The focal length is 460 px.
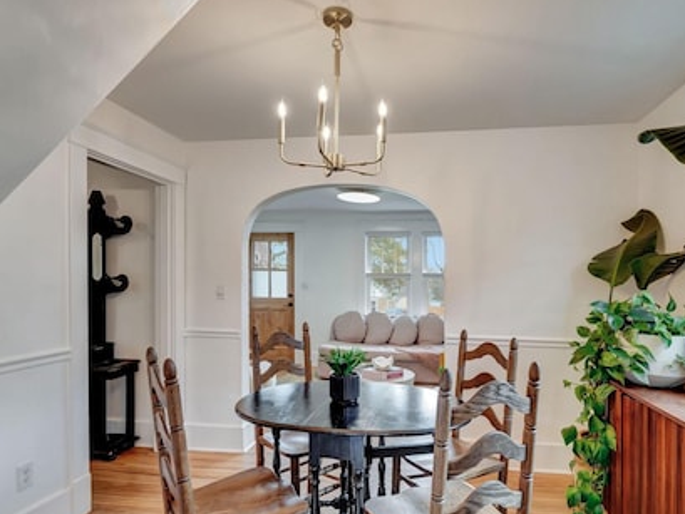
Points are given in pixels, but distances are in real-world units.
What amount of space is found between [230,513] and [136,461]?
2.14m

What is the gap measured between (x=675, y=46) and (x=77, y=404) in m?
3.50

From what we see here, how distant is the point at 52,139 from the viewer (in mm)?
1503

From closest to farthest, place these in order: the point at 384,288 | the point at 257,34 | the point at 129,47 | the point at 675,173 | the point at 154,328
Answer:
1. the point at 129,47
2. the point at 257,34
3. the point at 675,173
4. the point at 154,328
5. the point at 384,288

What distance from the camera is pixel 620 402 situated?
200 cm

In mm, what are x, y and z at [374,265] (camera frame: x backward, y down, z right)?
(-7194, 162, 529)

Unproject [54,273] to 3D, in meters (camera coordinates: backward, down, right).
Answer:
(-2.46, 0.10, -1.47)

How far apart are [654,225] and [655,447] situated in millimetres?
1500

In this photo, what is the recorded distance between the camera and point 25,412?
89.1 inches

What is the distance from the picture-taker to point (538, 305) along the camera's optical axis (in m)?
3.12

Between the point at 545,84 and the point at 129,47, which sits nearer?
the point at 129,47

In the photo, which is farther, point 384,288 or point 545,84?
point 384,288

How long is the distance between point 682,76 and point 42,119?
285cm

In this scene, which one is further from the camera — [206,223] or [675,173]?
[206,223]

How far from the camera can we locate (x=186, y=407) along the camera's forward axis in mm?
3593

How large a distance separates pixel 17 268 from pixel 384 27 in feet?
6.63

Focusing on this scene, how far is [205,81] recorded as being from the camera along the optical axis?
2.63 metres

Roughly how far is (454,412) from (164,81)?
2.36 metres

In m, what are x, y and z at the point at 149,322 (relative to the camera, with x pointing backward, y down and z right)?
(-3.74, 0.54, -1.52)

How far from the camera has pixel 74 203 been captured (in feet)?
8.51

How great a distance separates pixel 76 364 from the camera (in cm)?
257

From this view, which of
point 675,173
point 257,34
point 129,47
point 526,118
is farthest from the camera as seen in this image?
point 526,118

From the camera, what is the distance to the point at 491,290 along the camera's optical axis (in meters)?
3.21
